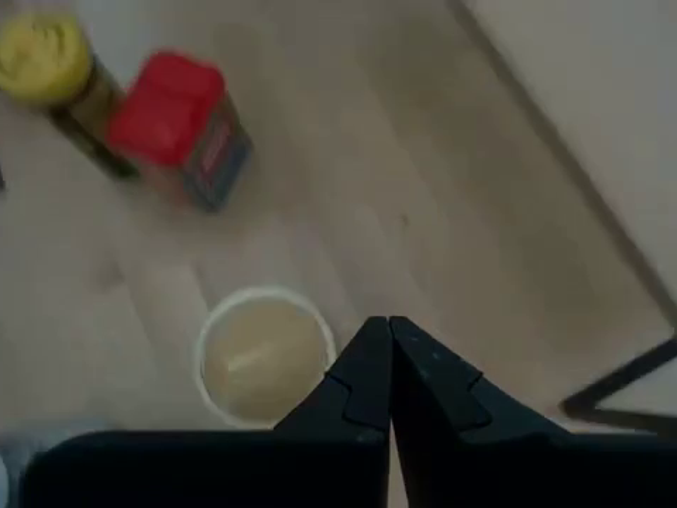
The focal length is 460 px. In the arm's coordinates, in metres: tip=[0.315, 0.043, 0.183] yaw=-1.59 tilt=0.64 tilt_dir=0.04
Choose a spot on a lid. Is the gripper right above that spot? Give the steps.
Lid: at (158, 124)
Where the gripper would land: (374, 366)
Error right in the image ≈ -0.115 m
Error up in the image ≈ 0.123 m
Image right, in the arm's axes = (cos(yaw), sin(yaw)) = (cos(-1.59), sin(-1.59)) = (-0.019, -1.000)
Image up, in the arm's axes = (-sin(yaw), cos(yaw)) = (1.000, -0.019)
Move = error right × image right + error up × image up = -0.115 × (-0.019, -1.000) + 0.123 × (1.000, -0.019) = (0.125, 0.113) m
Goal = tip + move = (0.315, 0.043) + (0.125, 0.113) = (0.440, 0.156) m
Distance to move = √(0.125² + 0.113²) = 0.169 m
Lined up (within 0.02 m)? 0.169 ≥ 0.02, so no
